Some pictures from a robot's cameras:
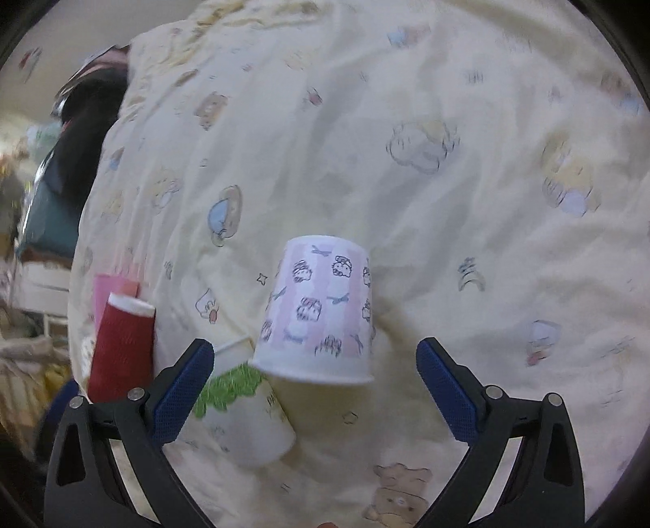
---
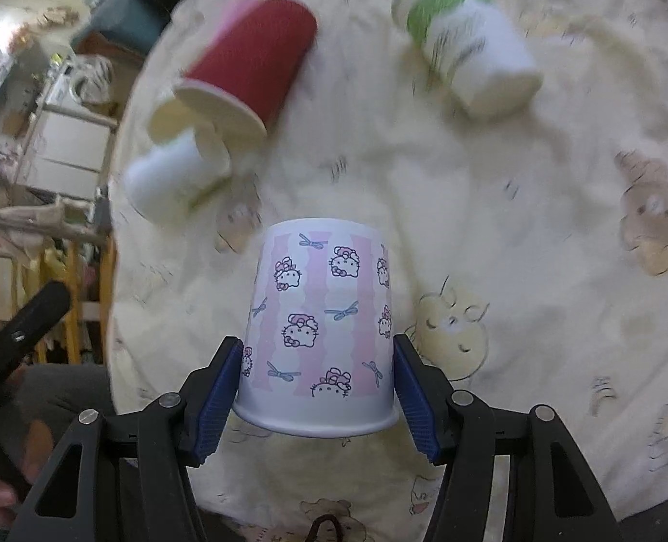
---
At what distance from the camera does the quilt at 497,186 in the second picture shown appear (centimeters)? 14.0 centimeters
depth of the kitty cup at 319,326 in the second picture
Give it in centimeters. 9.5 centimeters
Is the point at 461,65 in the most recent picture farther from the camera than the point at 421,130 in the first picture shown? no
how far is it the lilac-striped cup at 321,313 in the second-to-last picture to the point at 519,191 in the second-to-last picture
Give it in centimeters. 14.8 centimeters
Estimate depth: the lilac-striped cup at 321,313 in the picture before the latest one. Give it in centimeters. 11.4 centimeters
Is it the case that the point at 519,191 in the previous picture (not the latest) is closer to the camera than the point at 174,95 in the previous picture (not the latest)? yes
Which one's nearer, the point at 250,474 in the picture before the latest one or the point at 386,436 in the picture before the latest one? the point at 386,436 in the picture before the latest one
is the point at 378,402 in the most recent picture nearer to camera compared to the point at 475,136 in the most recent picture yes
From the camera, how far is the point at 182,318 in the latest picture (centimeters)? 23.5 centimeters
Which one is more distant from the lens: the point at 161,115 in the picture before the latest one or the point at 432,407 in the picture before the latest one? the point at 161,115 in the picture before the latest one
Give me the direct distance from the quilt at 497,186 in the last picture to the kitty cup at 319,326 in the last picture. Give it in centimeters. 12.2 centimeters
